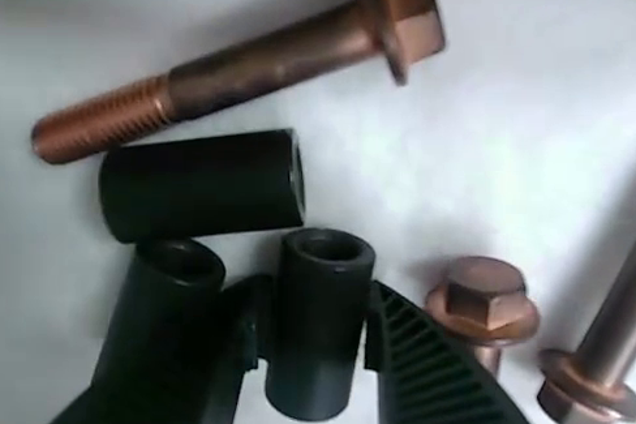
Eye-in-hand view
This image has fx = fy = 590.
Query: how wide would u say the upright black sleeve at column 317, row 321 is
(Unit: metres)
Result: Roughly 0.02 metres.
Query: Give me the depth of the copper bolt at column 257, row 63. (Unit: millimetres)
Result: Roughly 112 millimetres.
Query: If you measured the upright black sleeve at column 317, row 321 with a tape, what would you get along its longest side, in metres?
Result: Roughly 0.04 metres.
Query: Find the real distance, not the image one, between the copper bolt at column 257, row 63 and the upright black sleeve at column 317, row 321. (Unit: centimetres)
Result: Roughly 5 centimetres.
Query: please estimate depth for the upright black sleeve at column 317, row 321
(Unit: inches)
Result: Roughly 5 inches.
